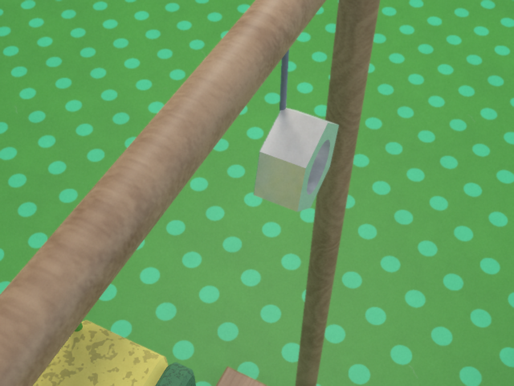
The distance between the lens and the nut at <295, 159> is 23.6 cm.
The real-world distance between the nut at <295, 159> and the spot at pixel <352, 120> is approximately 9.8 cm.
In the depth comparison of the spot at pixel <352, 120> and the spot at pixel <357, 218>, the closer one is the spot at pixel <352, 120>.
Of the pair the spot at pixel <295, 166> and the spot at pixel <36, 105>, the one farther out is the spot at pixel <36, 105>.
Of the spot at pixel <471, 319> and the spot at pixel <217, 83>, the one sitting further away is the spot at pixel <471, 319>.
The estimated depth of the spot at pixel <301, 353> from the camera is 50.8 cm.
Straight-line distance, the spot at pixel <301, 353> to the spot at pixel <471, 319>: 25.0 cm.
